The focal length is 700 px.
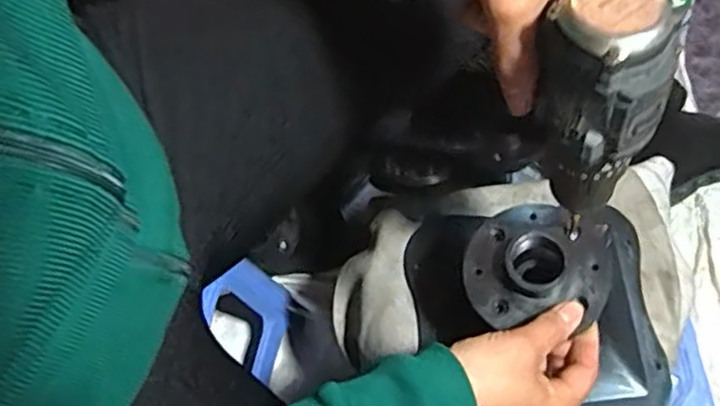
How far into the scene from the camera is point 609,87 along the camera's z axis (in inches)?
11.55

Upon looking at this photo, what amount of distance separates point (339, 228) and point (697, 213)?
43.1 centimetres

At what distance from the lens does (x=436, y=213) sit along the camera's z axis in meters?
0.582

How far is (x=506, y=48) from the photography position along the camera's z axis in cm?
33.2

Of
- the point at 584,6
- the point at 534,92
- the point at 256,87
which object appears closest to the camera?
the point at 584,6

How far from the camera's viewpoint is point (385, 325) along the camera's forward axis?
54.7 cm

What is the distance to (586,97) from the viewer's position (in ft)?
1.007

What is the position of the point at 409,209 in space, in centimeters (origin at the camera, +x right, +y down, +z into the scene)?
(4.3, 0.5, 59.6)

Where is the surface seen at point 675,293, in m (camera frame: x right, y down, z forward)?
(0.244, 0.070, 0.514)

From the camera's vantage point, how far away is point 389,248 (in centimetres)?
57.1

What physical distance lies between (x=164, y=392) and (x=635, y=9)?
0.336 metres

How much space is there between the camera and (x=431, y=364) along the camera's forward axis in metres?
0.375

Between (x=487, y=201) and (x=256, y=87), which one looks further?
(x=487, y=201)

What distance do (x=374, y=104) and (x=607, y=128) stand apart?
450mm

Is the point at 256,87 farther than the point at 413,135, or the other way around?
the point at 413,135

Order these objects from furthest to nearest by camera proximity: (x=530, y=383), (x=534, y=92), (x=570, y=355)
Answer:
(x=570, y=355) > (x=530, y=383) > (x=534, y=92)

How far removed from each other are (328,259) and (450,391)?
0.469 m

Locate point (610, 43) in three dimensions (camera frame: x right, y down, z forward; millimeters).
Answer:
(106, -67, 285)

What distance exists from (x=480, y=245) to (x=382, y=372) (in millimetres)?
131

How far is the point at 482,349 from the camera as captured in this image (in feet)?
1.287

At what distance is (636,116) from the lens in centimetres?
30.9

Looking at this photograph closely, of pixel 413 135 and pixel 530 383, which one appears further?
pixel 413 135

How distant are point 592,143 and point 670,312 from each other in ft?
0.801
